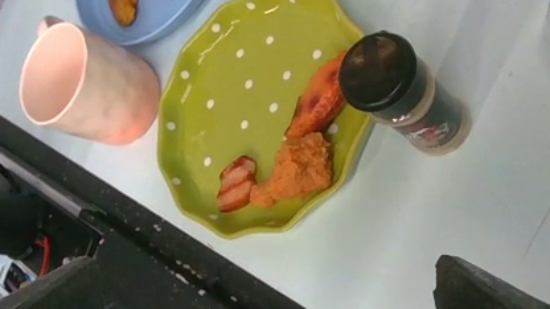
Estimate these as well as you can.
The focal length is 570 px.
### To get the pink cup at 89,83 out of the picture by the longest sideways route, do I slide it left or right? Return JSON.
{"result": "right"}

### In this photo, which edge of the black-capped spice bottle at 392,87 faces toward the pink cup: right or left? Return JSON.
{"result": "left"}

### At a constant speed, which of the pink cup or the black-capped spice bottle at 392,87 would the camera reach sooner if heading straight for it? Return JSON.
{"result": "the black-capped spice bottle"}

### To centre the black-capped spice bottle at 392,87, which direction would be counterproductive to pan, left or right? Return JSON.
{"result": "left"}

